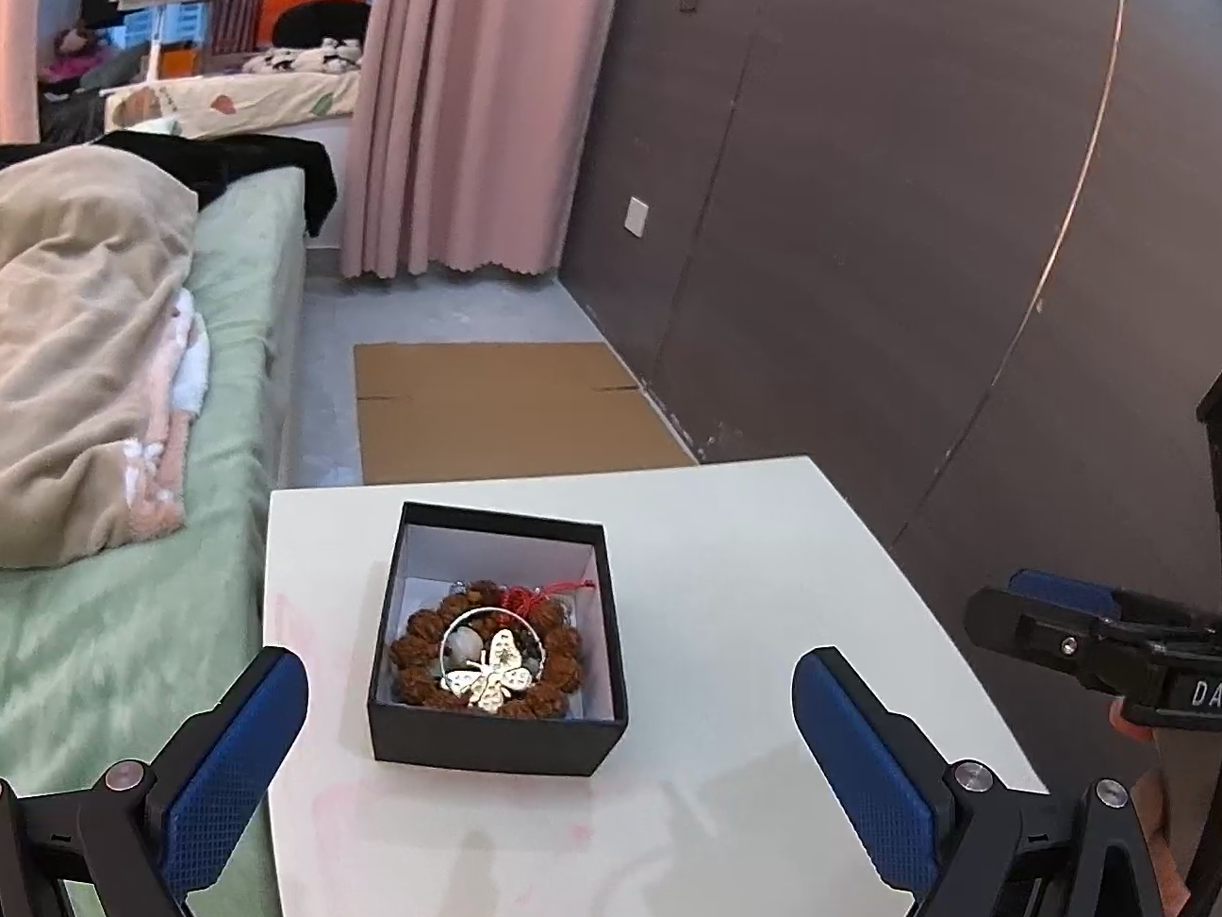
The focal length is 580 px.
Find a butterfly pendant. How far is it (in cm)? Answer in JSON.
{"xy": [497, 675], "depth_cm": 25.8}
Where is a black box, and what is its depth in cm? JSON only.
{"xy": [445, 547], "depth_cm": 30.6}
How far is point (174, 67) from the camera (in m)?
1.182
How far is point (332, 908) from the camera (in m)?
0.178
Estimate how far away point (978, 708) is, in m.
0.298
